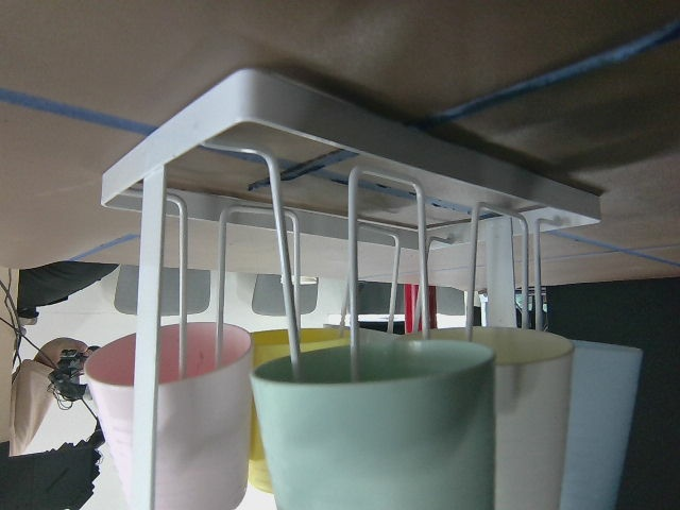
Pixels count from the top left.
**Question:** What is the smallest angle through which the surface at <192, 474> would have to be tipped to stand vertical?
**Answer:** Approximately 23 degrees

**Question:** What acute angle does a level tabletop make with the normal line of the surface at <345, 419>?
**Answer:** Approximately 12 degrees

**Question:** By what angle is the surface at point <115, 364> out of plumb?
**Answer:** Approximately 40 degrees

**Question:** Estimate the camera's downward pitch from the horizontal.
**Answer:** Approximately 8 degrees

